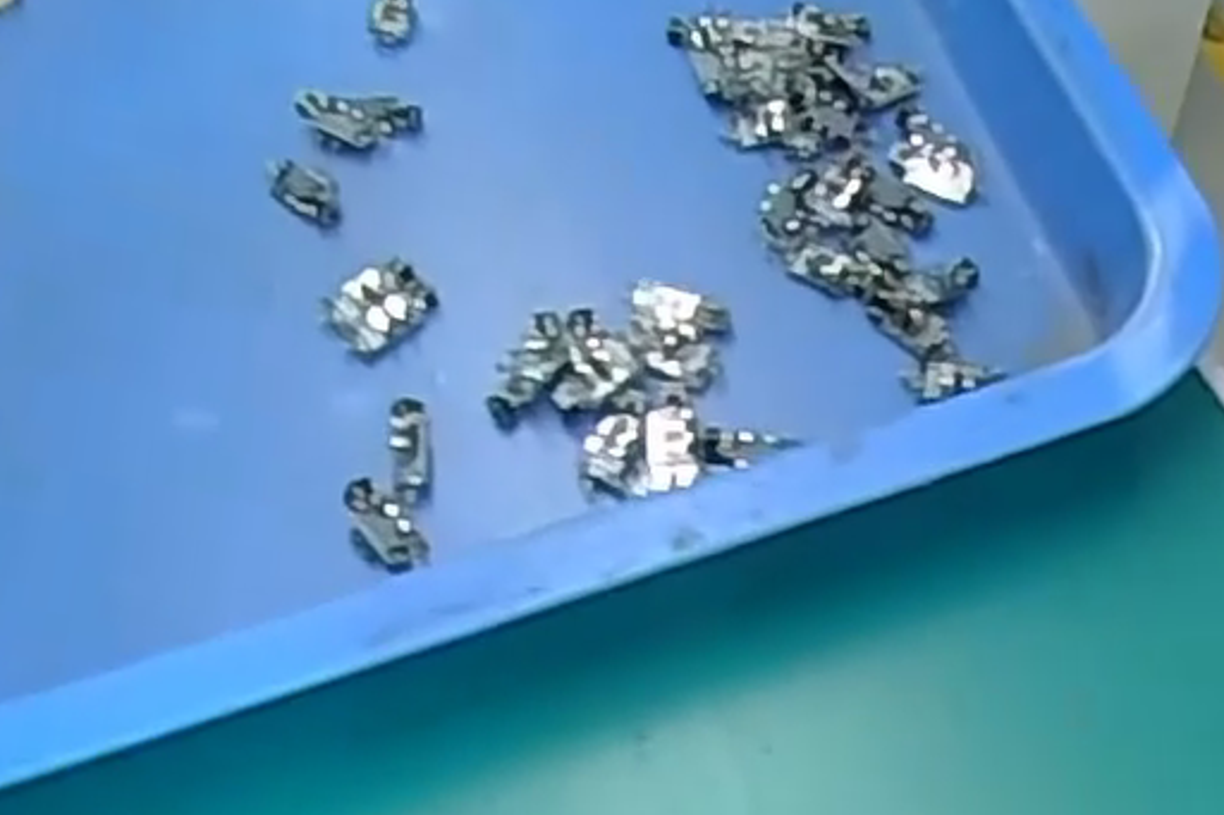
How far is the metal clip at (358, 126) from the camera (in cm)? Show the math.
Endpoints: (295, 111), (423, 120)
Actual size ≈ 3.5 cm
Size in pixels = √((423 - 295)² + (120 - 111)²) = 128 px
Focal length ≈ 1610 px
Distance from the camera = focal length · actual size / size in pixels = 1610 · 3.5 / 128 = 44.0 cm
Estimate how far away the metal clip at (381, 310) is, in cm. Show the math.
Endpoints: (340, 340), (420, 273)
Actual size ≈ 2.6 cm
Size in pixels = √((420 - 340)² + (340 - 273)²) = 104 px
Distance from the camera = focal length · actual size / size in pixels = 1610 · 2.6 / 104 = 40.2 cm
